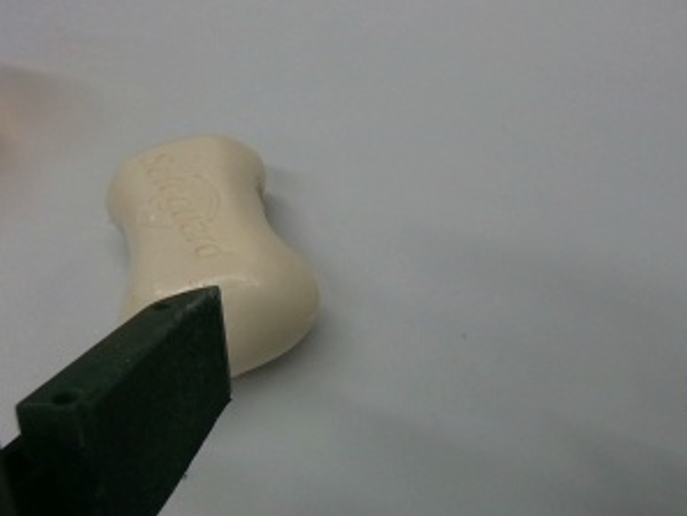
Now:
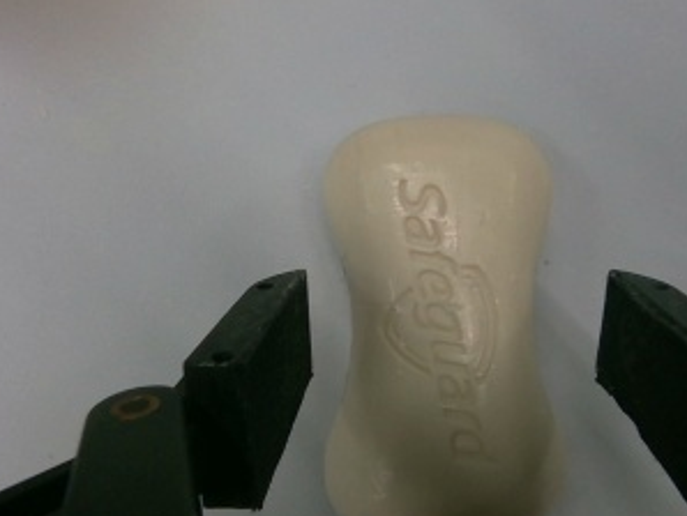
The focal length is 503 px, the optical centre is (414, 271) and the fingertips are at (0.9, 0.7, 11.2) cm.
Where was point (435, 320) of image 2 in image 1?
[173, 204]
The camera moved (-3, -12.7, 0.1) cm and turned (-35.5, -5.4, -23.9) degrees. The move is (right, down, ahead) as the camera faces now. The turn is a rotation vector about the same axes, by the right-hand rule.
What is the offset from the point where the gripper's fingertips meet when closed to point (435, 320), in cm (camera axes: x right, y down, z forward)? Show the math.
Match in image 1: (173, 204)
Lens distortion: small
Without the rotation = (173, 204) rotated by (35.5, 5.4, 23.9) degrees = (287, -316)
Shift in y = -316 - 320 = -636 px
Pixels from centre = -316 - 271 = -587 px
Depth = (focal length · move down - pixels from centre · move ahead) / shift = (503 · (-12.7) - (-587) · 0.1) / (-636) = (-6388.1 - (-58.7)) / (-636) = -6329.4 / (-636) = 10.0 cm
Right of the camera = (x - centre x) · depth / focal length = (435 - 414) · 10.0 / 503 = 0.4 cm
Down from the camera = (y - centre y) · depth / focal length = (320 - 271) · 10.0 / 503 = 1.0 cm
From the fingertips = (right, down, depth) - fingertips = (0.4, 1.0, 10.0) - (0.9, 0.7, 11.2) = (-0.5, 0.3, -1.2) cm
Between the fingers? yes
